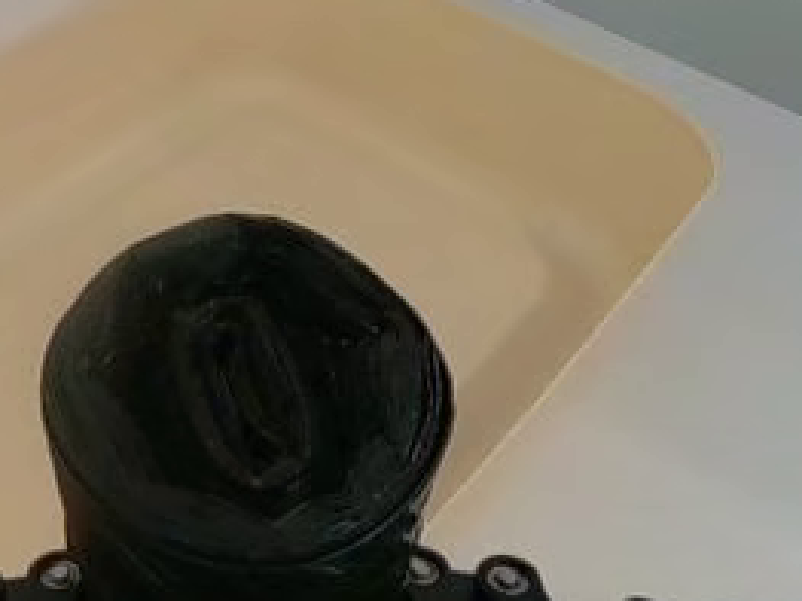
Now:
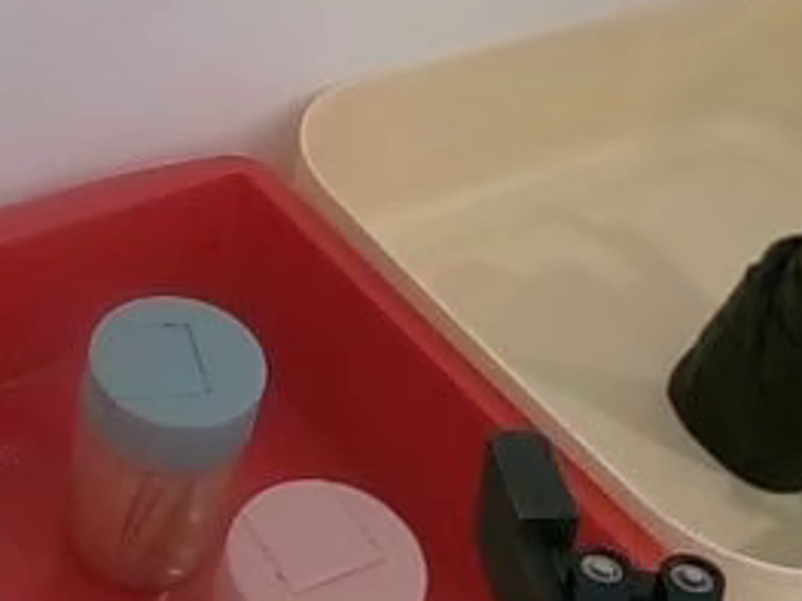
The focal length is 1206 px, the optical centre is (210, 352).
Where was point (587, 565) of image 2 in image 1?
on the gripper
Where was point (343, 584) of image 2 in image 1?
out of view
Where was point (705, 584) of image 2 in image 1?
on the gripper
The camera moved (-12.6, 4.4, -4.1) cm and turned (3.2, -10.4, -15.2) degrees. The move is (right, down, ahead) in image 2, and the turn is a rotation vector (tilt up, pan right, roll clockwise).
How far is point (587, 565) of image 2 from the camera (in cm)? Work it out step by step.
Same point in image 1: it moves with the camera, so can't triangulate
Depth by eye ≈ 15.5 cm
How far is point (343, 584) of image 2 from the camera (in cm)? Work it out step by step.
Same point in image 1: out of view, so can't triangulate
Depth by eye ≈ 29.5 cm
